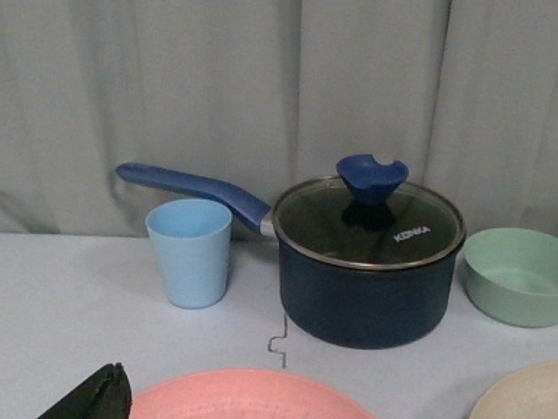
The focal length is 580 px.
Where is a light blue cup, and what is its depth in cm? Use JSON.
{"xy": [200, 243], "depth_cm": 50.1}
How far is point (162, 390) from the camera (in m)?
0.417
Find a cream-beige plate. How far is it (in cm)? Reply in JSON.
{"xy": [526, 412], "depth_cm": 42.6}
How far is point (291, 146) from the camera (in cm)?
56.5
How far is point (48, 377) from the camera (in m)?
0.469
